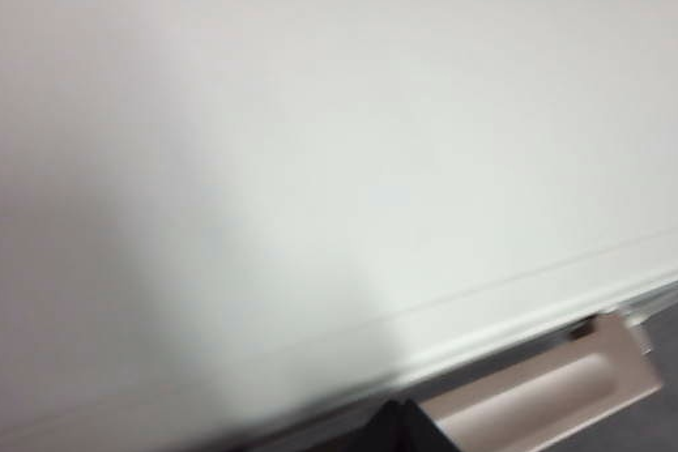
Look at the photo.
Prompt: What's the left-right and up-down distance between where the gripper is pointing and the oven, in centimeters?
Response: 0.8 cm to the left, 4.8 cm up

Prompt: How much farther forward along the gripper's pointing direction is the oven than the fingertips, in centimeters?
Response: 2.9 cm

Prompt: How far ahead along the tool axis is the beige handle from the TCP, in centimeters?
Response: 1.9 cm

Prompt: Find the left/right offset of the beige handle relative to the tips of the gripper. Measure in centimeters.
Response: 3.8 cm to the right

